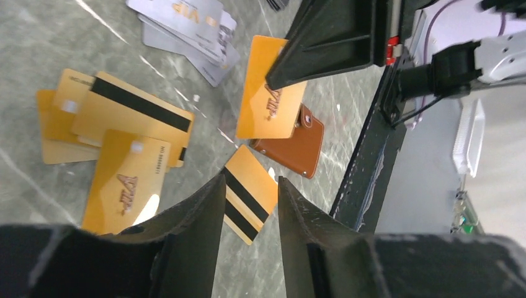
Input: With left and right reversed by mistake, which of the orange-gold VIP credit card located at (x=269, y=112) or the gold card located at (x=126, y=184) would be picked as 'the one on the left'?
Output: the orange-gold VIP credit card
Input: If the photo were cut vertically halfway between the gold card located at (x=126, y=184) and the orange-gold VIP credit card located at (x=269, y=112), would the orange-gold VIP credit card located at (x=269, y=112) be on the left or right piece?
Output: right
